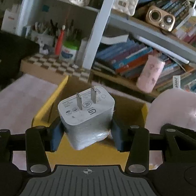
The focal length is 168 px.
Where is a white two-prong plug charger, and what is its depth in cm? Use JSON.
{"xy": [86, 115], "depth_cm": 11.9}
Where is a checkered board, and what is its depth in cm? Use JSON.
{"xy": [56, 63], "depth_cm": 68.3}
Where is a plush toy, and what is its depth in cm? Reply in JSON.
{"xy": [175, 110], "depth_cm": 17.5}
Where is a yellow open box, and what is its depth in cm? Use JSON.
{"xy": [47, 106], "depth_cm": 30.8}
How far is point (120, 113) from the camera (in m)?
0.46
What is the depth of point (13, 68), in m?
0.58
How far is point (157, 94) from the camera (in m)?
0.77
